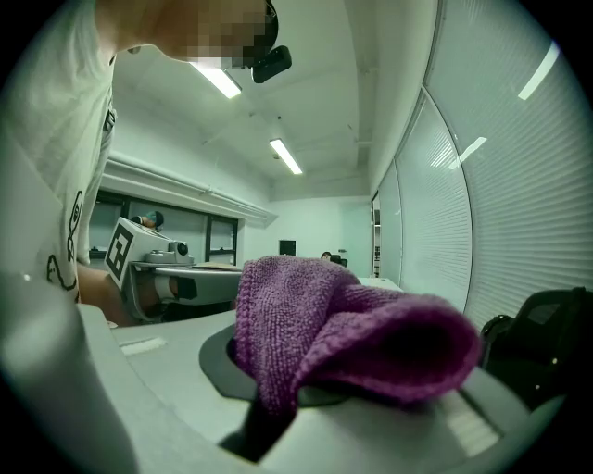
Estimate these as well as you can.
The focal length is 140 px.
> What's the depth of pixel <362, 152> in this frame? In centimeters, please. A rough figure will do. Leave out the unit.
302
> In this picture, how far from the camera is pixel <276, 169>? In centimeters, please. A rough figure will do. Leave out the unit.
392
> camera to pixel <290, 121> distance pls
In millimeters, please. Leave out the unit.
2208
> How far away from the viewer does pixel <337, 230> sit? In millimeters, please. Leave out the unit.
3681
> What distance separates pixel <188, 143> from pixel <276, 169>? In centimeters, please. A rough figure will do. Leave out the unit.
244
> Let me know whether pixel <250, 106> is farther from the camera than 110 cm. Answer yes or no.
yes
